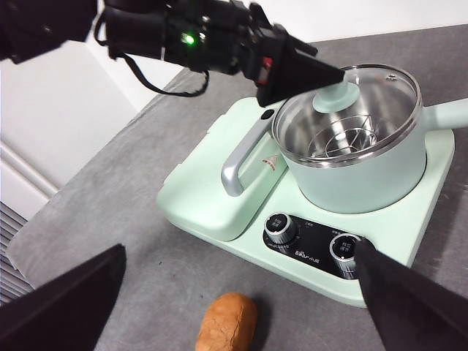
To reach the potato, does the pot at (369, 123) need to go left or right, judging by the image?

Left.

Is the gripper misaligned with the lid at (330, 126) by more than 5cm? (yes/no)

Yes.

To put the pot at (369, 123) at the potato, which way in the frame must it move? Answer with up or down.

Down.

